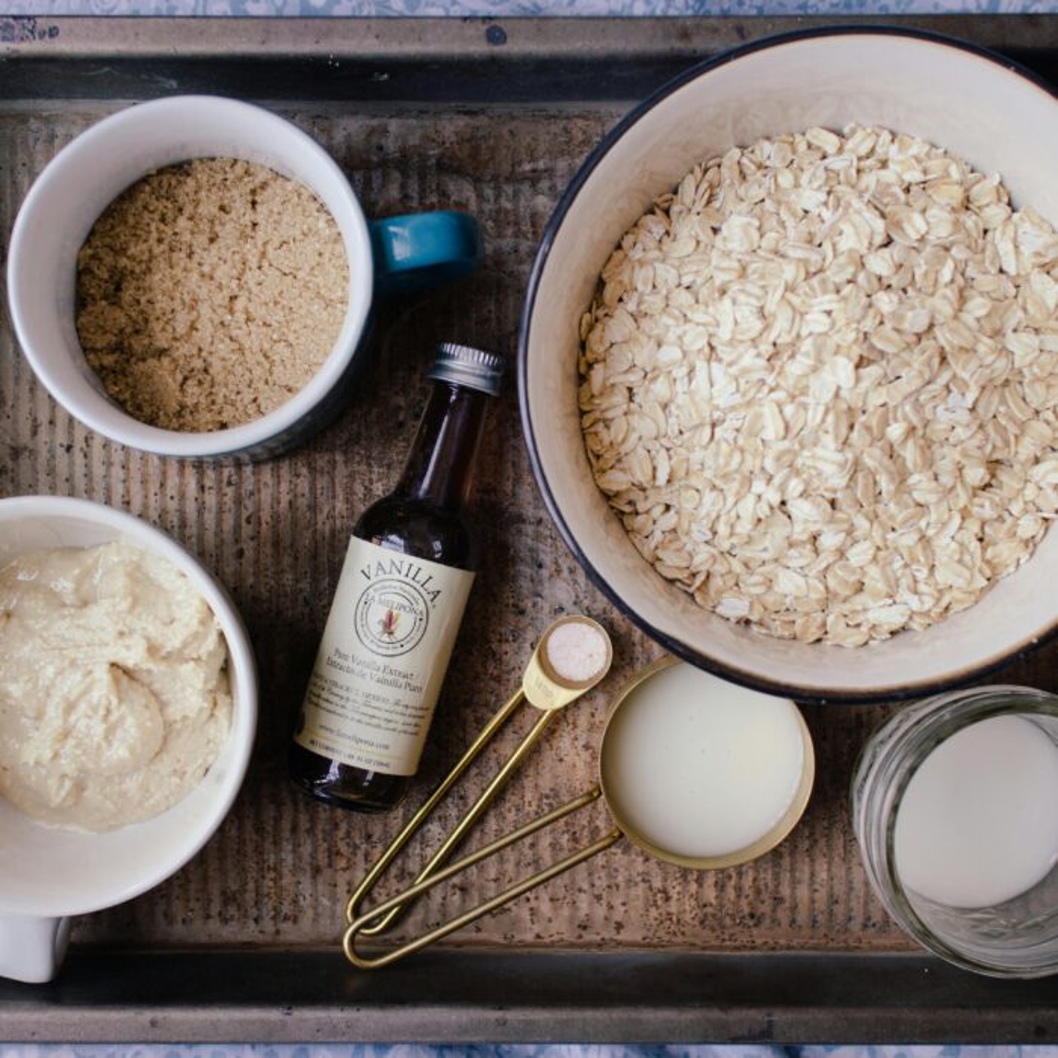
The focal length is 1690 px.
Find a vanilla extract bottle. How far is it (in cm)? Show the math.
Position in the image: (399, 606)
Edge pixels: (340, 801), (472, 352)
Size in pixels = sqrt((472 - 340)^2 + (801 - 352)^2) = 468 px
True size: about 13.7 cm
Distance = focal length * true size / size in pixels = 1690 * 13.7 / 468 = 49.5 cm
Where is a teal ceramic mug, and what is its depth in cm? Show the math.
Position in the image: (171, 145)
Edge pixels: (8, 259), (479, 259)
Size in pixels = 479 - 8 = 471 px
True size: about 13.2 cm
Distance = focal length * true size / size in pixels = 1690 * 13.2 / 471 = 47.4 cm
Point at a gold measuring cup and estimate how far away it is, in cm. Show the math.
Position in the image: (584, 853)
Edge pixels: (343, 939), (810, 744)
Size in pixels = sqrt((810 - 343)^2 + (939 - 744)^2) = 506 px
True size: about 15.3 cm
Distance = focal length * true size / size in pixels = 1690 * 15.3 / 506 = 51.1 cm
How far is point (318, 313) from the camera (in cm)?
48.1
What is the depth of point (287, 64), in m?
0.501
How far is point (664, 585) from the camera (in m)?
0.477
